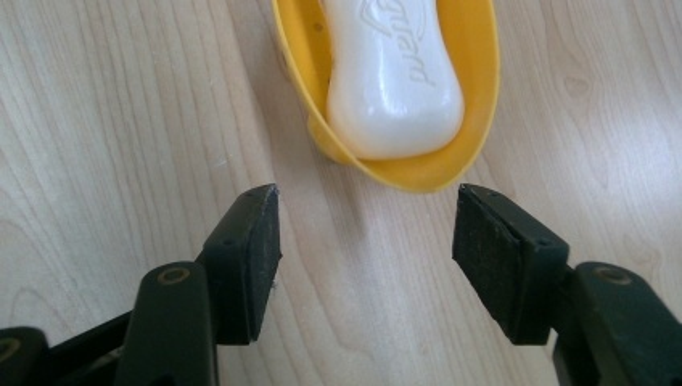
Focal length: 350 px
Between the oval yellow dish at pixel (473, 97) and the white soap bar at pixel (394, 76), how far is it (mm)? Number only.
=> 34
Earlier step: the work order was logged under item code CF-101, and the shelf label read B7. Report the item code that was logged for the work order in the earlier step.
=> The item code logged for the work order was CF-101.
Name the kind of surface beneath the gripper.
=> a light wood-grain surface
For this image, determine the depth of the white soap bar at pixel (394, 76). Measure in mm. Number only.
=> 115
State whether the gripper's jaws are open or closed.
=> open
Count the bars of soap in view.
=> one
